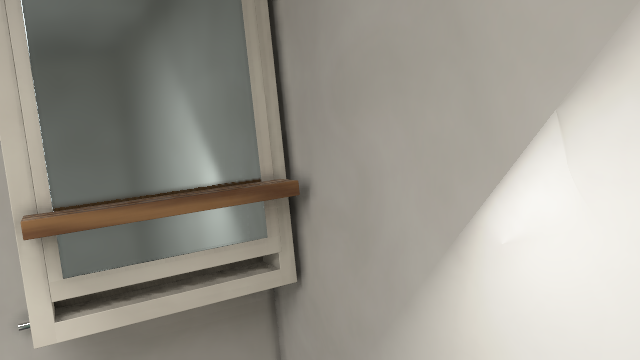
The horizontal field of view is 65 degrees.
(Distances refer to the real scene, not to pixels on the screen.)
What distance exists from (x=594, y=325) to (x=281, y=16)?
3.497 feet

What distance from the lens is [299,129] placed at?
1368 mm

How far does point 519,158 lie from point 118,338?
1.257 meters

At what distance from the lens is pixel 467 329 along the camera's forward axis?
88.9 centimetres

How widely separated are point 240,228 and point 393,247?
0.489 meters

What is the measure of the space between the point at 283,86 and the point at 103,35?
480 mm

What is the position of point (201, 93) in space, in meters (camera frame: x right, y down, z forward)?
(-0.310, -0.226, 1.303)

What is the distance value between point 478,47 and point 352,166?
44.7 centimetres

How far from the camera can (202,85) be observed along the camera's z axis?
1.304 metres

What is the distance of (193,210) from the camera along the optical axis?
1192 millimetres

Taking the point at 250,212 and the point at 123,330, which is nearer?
the point at 250,212

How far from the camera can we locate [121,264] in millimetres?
1225

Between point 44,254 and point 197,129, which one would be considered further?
point 197,129

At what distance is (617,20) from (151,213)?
0.963 metres

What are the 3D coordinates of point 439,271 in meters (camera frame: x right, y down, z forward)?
(0.224, 0.172, 0.935)

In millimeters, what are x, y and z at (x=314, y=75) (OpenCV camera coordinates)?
(-14, -263, 1254)

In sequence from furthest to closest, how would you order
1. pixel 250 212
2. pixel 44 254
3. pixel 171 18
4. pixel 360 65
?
pixel 250 212 > pixel 171 18 > pixel 44 254 > pixel 360 65

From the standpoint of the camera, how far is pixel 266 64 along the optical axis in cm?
139.5

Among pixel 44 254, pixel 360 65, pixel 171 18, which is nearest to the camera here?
pixel 360 65

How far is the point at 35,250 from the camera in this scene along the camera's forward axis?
44.97 inches

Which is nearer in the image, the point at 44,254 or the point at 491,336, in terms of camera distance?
the point at 491,336

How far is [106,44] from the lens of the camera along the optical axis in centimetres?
119.0

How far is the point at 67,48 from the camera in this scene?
45.31 inches
